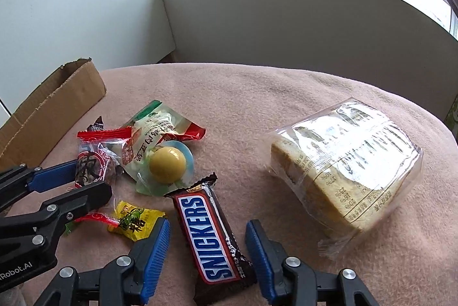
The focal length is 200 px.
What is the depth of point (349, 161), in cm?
8.8
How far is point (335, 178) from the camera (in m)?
0.088
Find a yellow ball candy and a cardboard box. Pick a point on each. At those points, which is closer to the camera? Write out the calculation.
Yellow ball candy: at (167, 163), depth ≈ 14.0 cm
Cardboard box: at (74, 87), depth ≈ 21.1 cm
Compare the depths: 14.0 < 21.1
Closer: yellow ball candy
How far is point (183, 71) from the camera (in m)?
0.253
